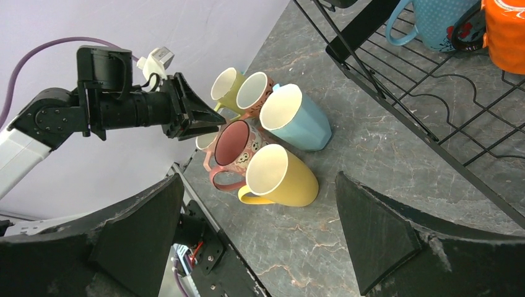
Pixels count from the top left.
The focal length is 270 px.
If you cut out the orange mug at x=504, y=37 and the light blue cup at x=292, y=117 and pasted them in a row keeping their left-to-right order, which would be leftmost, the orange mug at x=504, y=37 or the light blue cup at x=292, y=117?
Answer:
the light blue cup
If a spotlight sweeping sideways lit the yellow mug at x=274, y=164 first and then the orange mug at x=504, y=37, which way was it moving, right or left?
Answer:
right
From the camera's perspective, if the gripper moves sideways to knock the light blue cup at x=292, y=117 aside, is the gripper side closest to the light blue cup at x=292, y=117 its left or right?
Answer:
right
